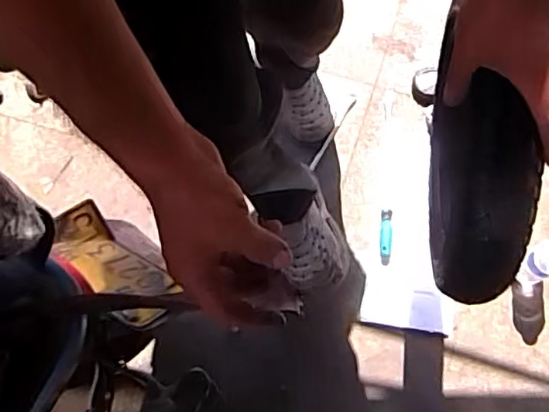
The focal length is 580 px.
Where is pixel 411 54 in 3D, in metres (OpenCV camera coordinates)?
(0.311, -0.340, 1.266)

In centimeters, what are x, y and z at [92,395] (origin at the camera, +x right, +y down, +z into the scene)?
(-31.8, 33.8, 111.9)

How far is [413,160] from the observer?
46.82 inches

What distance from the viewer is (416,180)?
1170mm

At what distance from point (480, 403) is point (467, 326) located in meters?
0.143

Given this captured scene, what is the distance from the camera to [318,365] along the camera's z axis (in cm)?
114.8

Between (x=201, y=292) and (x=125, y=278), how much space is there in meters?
0.356

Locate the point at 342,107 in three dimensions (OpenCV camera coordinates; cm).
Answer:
(15.4, -21.8, 126.3)

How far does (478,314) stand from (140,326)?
0.692 metres

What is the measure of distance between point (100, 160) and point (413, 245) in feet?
2.282

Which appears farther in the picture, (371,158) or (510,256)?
(371,158)

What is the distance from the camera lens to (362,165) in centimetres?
122.0

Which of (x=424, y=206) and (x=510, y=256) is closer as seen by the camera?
(x=510, y=256)

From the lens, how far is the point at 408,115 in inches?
48.23

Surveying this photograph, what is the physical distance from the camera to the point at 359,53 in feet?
4.232

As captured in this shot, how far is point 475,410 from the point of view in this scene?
1081mm

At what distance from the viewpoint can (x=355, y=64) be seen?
128.4cm

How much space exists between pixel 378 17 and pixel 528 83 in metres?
0.931

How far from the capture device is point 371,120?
48.85 inches

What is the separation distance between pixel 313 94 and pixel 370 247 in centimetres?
34.1
